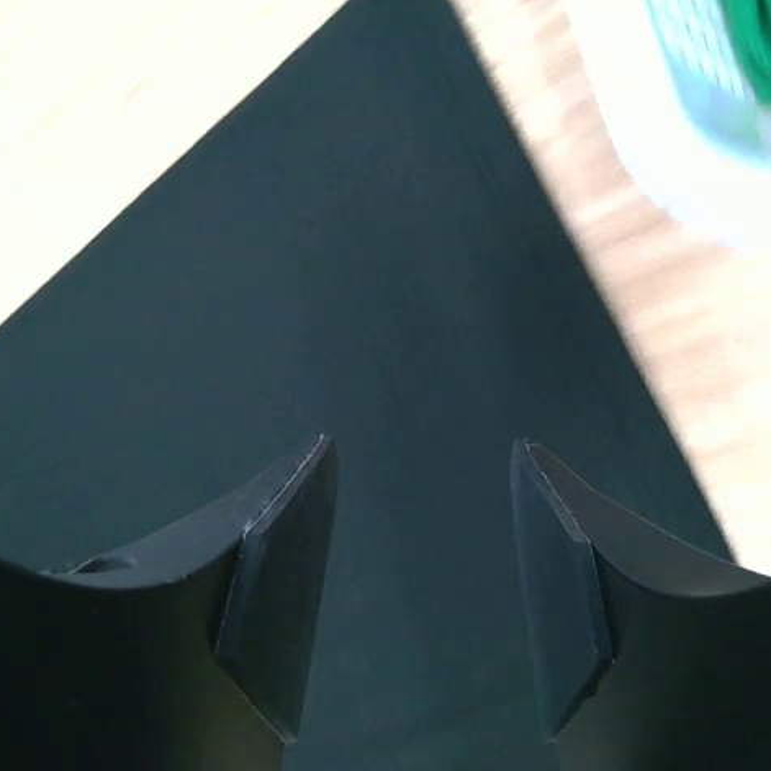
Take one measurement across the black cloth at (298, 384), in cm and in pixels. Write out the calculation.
Actual size ≈ 28.0 cm
Opposite edges: (131, 206), (524, 626)
Size in pixels = √((524 − 131)² + (626 − 206)²) = 575 px
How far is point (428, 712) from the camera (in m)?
0.29
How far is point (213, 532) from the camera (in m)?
0.09
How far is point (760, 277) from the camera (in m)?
0.21
